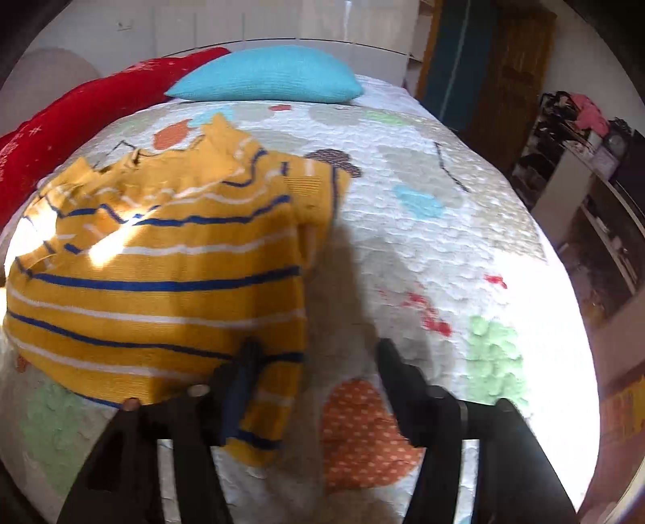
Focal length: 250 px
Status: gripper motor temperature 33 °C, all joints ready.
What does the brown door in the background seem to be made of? It seems to be made of wood.
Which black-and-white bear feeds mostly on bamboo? The giant panda feeds mostly on bamboo.
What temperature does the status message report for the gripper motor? The gripper motor is at 33 °C.
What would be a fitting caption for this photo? Striped top laid out on a bed
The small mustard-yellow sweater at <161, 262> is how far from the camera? roughly 11.9 centimeters
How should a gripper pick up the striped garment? Pinch a fold gently, then lift slowly
